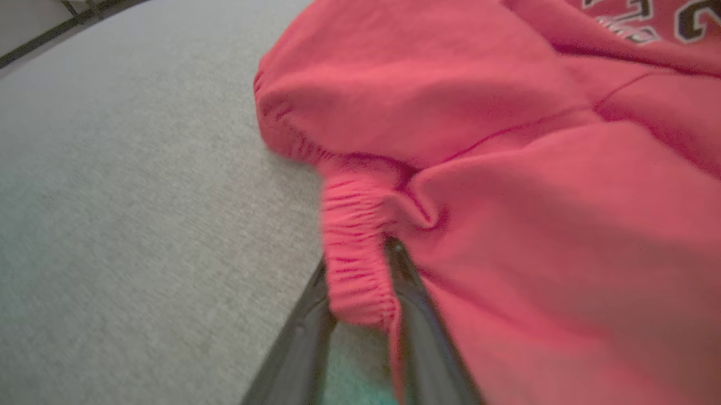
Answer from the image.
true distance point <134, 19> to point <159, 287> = 38.9 centimeters
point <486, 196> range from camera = 8.1 centimeters
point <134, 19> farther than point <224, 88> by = 14.6 centimeters
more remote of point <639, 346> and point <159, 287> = Point <159, 287>
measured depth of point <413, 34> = 9.8 centimeters
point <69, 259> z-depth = 12.5 centimeters
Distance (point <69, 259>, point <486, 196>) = 18.4 centimeters
